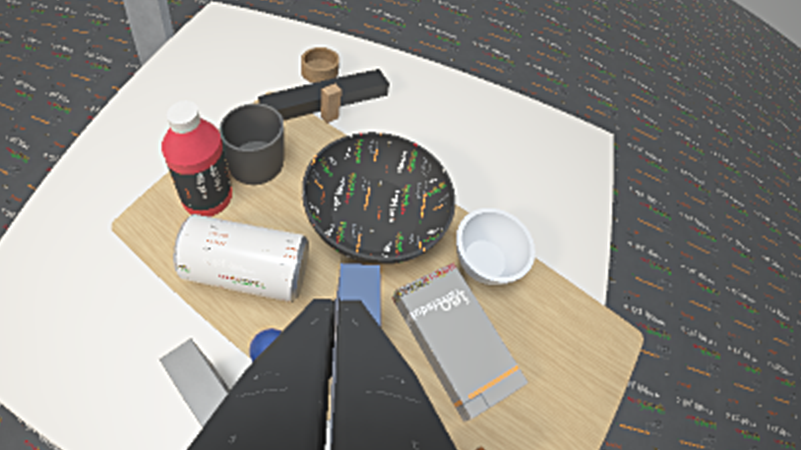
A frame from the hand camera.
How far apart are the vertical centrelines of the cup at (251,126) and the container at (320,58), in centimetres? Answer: 18.5
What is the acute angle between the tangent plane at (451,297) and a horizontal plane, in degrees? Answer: 0
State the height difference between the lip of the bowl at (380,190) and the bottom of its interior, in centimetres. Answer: 4.5
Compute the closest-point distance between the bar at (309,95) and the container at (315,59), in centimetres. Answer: 1.7
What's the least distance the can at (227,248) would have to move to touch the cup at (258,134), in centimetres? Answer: 7.3
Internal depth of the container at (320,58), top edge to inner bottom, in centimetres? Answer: 1.9
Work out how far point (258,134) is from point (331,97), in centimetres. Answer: 9.9
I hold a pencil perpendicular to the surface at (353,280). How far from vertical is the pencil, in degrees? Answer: 0
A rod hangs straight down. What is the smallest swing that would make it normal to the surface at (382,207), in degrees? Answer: 0
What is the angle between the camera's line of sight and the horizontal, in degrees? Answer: 58
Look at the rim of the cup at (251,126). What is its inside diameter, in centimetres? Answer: 6.6
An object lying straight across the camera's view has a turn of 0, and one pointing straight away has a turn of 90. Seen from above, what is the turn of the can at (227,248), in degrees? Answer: 6
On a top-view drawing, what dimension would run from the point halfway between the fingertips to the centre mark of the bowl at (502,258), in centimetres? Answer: 24.5
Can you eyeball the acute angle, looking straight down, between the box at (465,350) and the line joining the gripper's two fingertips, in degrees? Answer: 62
